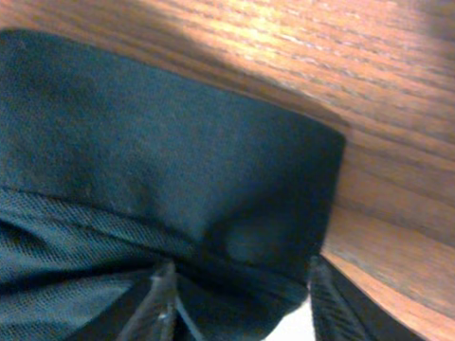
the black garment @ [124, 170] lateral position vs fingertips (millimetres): 44 left
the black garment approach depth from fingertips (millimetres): 34
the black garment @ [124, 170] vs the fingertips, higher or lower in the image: higher
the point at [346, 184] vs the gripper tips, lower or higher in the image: higher
